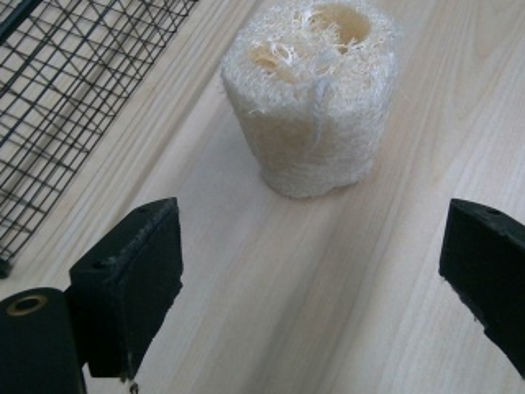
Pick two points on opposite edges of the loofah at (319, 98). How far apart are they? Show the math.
True size ≈ 5.2 cm
Opposite edges: (230, 98), (389, 98)
Apparent size = 389 - 230 = 159 px
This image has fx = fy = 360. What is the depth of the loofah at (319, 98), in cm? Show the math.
Distance from the camera = focal length × true size / apparent size = 360 × 5.2 / 159 = 11.8 cm
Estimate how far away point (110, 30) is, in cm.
21.8
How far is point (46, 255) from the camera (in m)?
0.18
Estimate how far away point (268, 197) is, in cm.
18.7
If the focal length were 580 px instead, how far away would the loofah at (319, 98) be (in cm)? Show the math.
Distance from the camera = focal length × true size / apparent size = 580 × 5.2 / 159 = 19.0 cm
